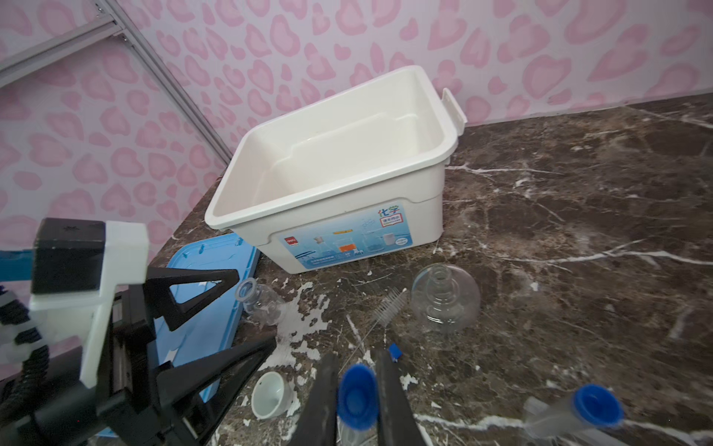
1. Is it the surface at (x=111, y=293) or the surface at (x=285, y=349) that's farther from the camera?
I think the surface at (x=285, y=349).
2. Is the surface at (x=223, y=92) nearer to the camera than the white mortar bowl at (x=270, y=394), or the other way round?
The closer one is the white mortar bowl at (x=270, y=394).
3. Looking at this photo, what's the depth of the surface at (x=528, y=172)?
0.412 m, roughly.
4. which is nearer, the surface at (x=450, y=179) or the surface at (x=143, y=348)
It's the surface at (x=143, y=348).
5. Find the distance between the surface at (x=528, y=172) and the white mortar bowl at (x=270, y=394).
approx 0.493 m
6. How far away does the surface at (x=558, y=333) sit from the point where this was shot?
About 0.272 m from the camera.
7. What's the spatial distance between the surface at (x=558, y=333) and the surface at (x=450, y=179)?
Around 0.269 m, point to point.
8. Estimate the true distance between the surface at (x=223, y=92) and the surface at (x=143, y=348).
It's about 0.707 m.
